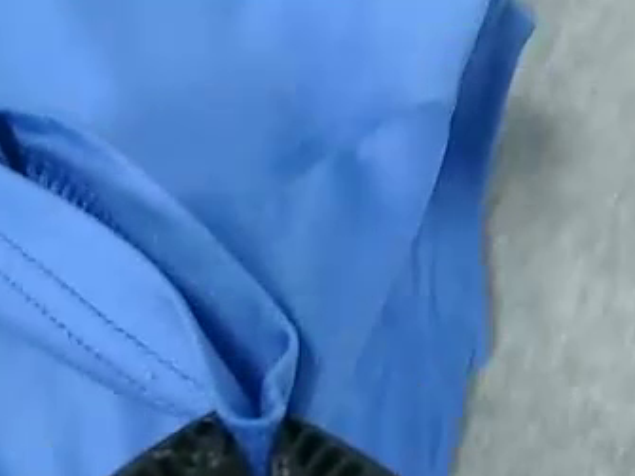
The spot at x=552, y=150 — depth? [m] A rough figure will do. 0.27 m
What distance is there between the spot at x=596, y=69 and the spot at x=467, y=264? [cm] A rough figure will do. 8 cm
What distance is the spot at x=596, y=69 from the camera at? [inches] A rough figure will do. 11 in
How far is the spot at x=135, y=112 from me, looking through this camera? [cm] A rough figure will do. 23 cm
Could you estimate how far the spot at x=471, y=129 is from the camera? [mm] 238 mm
